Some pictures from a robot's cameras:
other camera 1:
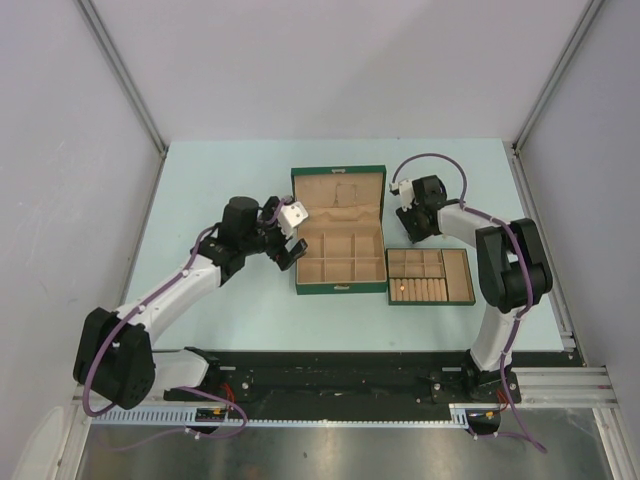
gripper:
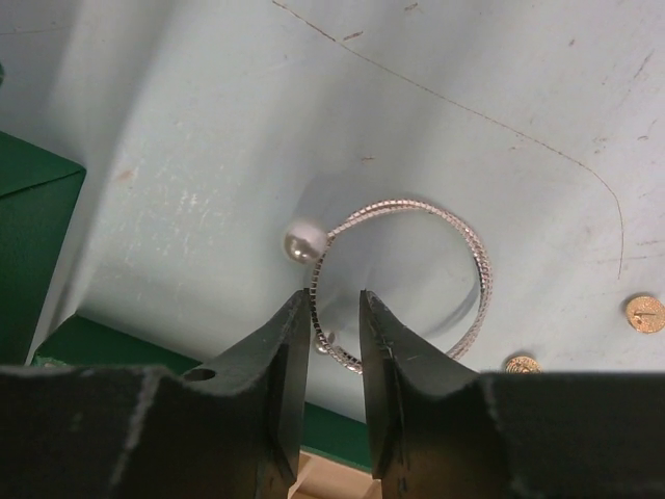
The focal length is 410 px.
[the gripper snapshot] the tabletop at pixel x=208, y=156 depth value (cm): 13.1
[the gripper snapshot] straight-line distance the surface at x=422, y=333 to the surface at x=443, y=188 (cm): 5.8
